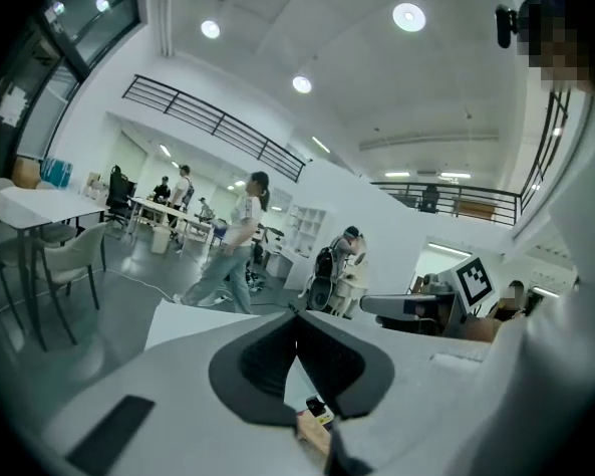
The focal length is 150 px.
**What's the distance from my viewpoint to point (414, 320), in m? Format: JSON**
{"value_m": 0.150}

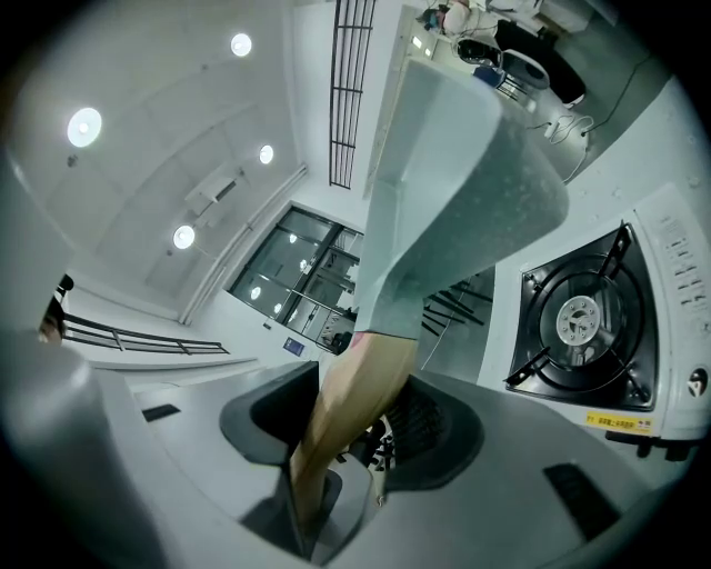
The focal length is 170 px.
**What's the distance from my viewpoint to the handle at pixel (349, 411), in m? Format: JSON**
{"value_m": 0.067}

